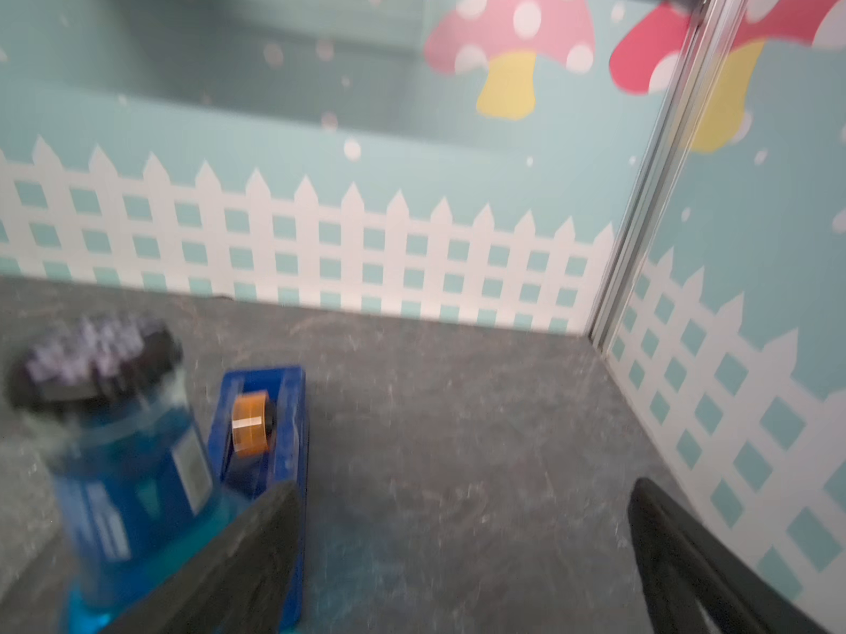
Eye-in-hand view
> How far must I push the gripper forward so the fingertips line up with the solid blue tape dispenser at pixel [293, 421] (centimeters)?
Approximately 13.1 cm.
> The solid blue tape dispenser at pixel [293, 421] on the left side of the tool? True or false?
true
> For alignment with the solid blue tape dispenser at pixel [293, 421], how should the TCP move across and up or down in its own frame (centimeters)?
Move 12.4 cm left and 9.7 cm down.
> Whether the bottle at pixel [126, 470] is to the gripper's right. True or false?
false
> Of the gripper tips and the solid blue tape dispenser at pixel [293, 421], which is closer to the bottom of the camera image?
The gripper tips are nearer the bottom of the camera image than the solid blue tape dispenser at pixel [293, 421].
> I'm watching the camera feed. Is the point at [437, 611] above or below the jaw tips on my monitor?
In the frame, the point at [437, 611] is below the jaw tips.
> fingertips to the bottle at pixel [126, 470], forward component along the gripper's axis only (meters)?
Estimated 0.007 m.
